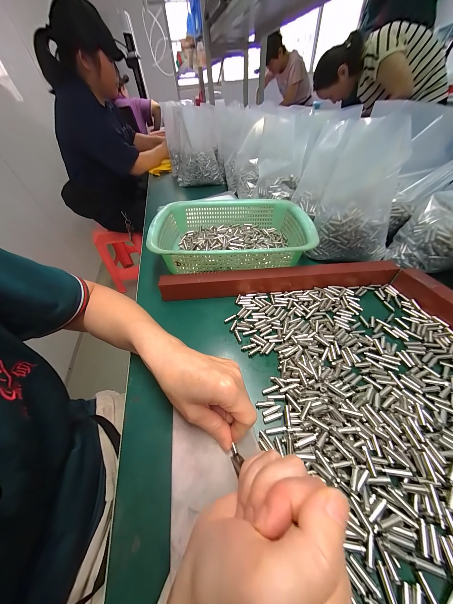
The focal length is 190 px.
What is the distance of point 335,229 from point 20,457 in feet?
1.597

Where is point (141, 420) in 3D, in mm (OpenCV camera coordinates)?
(-94, 131, 214)

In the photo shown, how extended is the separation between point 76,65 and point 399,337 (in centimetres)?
121.7

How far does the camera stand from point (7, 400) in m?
0.172

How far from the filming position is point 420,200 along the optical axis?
0.336 meters

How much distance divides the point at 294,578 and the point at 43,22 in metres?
1.295

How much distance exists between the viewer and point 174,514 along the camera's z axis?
0.159 m

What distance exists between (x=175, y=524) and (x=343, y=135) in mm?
533

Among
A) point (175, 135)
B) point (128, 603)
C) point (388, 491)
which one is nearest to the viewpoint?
point (128, 603)

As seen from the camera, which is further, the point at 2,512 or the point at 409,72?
the point at 409,72

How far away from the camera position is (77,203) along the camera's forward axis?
988mm

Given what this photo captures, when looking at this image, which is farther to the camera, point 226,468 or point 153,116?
point 153,116

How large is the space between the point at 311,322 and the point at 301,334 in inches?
1.33

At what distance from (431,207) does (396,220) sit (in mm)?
55

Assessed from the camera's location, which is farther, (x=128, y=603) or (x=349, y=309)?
(x=349, y=309)

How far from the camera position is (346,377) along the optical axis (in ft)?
0.761

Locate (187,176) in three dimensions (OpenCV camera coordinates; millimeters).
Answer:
(-147, -475, 733)

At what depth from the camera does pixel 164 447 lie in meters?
0.198

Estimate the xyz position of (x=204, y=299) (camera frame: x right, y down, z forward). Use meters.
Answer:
(-0.038, -0.004, 0.341)

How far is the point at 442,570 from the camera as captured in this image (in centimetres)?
13.6

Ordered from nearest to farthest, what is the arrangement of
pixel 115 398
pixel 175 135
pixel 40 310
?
1. pixel 40 310
2. pixel 115 398
3. pixel 175 135

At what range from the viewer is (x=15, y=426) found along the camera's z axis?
172 mm

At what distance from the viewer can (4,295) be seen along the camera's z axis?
18.3cm
